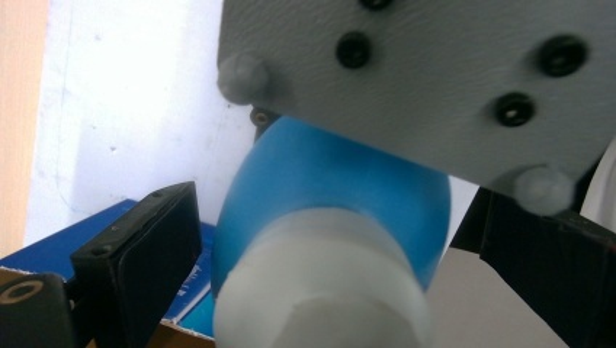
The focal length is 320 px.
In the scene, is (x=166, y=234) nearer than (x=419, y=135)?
No

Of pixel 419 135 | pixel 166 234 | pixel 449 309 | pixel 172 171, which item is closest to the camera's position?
pixel 419 135

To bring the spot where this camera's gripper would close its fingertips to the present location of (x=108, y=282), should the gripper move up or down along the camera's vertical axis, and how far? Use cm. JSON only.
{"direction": "down", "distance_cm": 2.0}

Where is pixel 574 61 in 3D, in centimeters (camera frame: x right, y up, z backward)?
(3.0, 1.3, -3.6)

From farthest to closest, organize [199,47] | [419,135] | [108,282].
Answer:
[199,47]
[108,282]
[419,135]

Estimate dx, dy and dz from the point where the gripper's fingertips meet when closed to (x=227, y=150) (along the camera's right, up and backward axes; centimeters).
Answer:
(-10.2, 3.5, -24.7)

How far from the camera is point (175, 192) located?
11.4 centimetres

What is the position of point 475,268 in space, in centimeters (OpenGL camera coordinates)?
(63.2, -35.8, -118.3)

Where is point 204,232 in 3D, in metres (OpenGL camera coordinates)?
(-0.121, -0.068, -0.366)

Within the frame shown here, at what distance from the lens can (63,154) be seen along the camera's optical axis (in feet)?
1.225

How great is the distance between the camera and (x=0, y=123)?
37.7 cm

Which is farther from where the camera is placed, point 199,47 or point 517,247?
point 199,47

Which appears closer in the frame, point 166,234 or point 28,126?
point 166,234

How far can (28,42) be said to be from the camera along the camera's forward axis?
0.343m

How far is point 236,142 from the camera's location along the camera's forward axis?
1.175ft

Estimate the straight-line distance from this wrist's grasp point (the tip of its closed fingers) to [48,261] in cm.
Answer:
25.7

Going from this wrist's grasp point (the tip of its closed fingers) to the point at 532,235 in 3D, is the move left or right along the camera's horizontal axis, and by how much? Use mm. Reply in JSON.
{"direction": "right", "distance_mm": 62}

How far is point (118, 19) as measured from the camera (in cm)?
33.1

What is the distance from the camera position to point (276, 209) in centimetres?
9.4

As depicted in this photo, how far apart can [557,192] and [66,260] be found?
1.040ft

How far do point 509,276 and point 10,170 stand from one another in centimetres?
52.9

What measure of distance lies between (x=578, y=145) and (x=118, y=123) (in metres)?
0.411

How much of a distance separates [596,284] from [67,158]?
0.469m

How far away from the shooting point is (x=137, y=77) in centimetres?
34.6

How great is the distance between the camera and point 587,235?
0.279 ft

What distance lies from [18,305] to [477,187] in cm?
38.7

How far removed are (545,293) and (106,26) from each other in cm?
42.1
